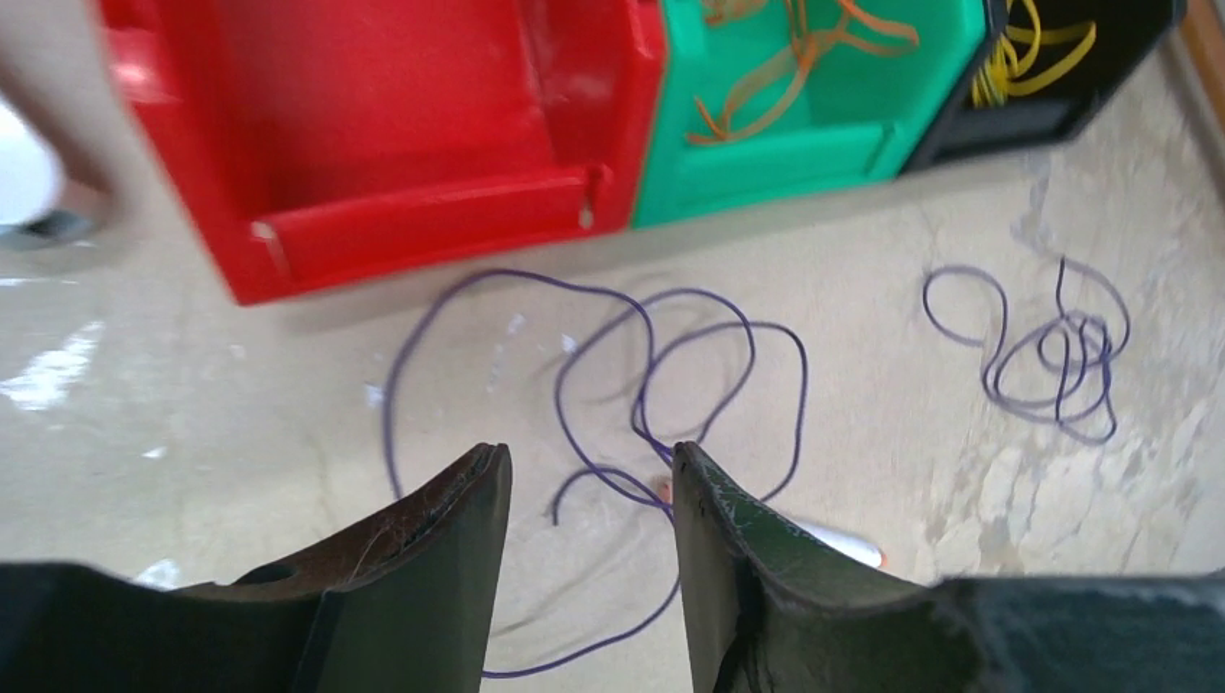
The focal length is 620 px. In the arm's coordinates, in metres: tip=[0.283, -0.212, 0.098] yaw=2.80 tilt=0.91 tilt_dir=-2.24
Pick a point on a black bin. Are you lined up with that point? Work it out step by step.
Black bin: pixel (1043, 119)
Where the gripper would land if it went straight down: (509, 424)
Gap right in the picture ~ 0.235 m
Gap up in the picture ~ 0.134 m
Picture right, in the arm's axes = (cos(yaw), sin(yaw)) = (cos(2.80), sin(2.80)) = (-0.942, 0.335)
Picture up, in the arm's axes = (-sin(yaw), cos(yaw)) = (-0.335, -0.942)
Move = gap right * picture right + gap up * picture up = 0.235 * (-0.942, 0.335) + 0.134 * (-0.335, -0.942) = (-0.266, -0.048) m
New position = tip + move = (0.283, -0.212) + (-0.266, -0.048) = (0.017, -0.260) m
Distance to move = sqrt((-0.266)**2 + (-0.048)**2) = 0.270 m
Lined up (within 0.02 m)? 0.270 >= 0.02, so no
